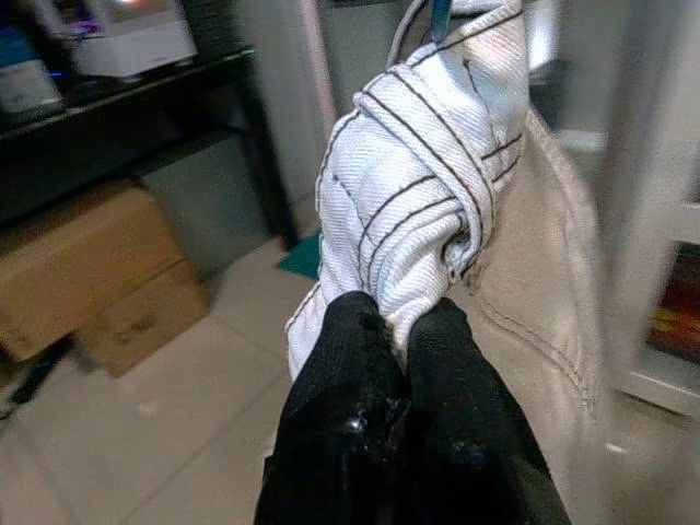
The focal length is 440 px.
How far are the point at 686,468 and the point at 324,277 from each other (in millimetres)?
1030

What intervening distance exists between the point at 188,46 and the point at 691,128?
40.12 inches

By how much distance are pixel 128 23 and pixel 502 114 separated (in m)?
1.093

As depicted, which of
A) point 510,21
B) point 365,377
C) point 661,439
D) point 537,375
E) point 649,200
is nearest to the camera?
point 365,377

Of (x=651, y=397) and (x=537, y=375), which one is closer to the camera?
(x=537, y=375)

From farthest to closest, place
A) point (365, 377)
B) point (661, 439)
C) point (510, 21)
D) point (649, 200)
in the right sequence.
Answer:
point (661, 439)
point (649, 200)
point (510, 21)
point (365, 377)

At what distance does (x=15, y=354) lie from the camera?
38.02 inches

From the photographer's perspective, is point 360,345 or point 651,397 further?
point 651,397

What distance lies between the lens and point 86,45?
0.977 m

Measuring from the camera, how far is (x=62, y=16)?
1.089 m

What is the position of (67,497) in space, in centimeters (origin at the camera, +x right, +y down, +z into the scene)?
(-58.2, 49.4, 89.6)

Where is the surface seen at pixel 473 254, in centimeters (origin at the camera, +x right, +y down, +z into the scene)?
(2.5, -0.1, 9.1)

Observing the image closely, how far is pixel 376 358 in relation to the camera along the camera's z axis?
0.069 m

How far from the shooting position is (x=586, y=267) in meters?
0.149

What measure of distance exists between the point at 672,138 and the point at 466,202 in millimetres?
656

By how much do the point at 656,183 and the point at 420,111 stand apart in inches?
26.99

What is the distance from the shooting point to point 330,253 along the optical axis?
107mm

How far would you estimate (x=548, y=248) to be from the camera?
0.143 metres

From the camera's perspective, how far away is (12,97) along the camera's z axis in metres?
0.937

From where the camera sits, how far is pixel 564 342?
0.460 ft

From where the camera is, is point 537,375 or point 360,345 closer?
point 360,345

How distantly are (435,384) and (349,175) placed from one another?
0.051 m

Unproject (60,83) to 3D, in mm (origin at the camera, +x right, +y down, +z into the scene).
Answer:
(-679, -405, 1021)
